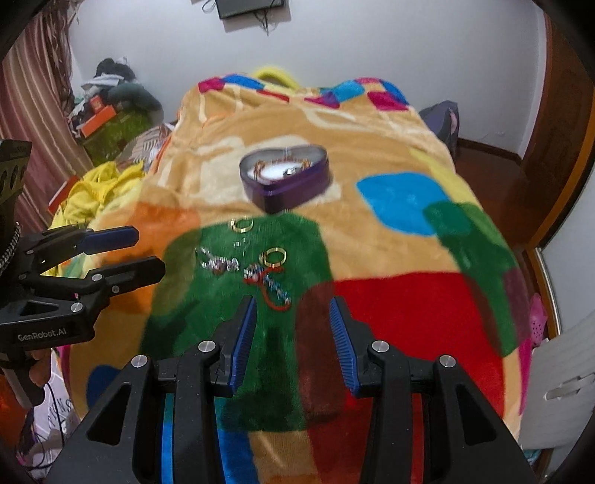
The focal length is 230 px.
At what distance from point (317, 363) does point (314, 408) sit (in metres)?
0.03

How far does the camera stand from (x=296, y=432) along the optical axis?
101 mm

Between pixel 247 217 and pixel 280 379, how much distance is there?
0.15 m

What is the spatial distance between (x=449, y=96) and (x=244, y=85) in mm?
1366

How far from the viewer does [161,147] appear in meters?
0.61

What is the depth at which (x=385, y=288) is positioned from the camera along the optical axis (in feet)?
0.48

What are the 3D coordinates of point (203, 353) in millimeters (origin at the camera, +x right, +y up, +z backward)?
(-31, -39, -72)

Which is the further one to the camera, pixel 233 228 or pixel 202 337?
pixel 233 228

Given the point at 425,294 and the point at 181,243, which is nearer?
the point at 425,294

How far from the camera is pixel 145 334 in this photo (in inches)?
5.63

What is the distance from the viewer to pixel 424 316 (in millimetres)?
128

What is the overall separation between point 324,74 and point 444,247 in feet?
4.72

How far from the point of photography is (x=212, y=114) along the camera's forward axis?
0.56 meters

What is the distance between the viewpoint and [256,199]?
0.23 metres

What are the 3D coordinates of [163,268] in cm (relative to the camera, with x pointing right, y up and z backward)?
(-8.3, -1.5, -13.5)

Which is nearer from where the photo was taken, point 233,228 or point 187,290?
point 187,290

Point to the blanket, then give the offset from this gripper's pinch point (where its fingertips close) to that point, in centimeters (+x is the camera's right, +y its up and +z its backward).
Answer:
[391, 231], offset (8.4, 4.9, -5.1)

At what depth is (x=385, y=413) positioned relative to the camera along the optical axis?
4.7 cm
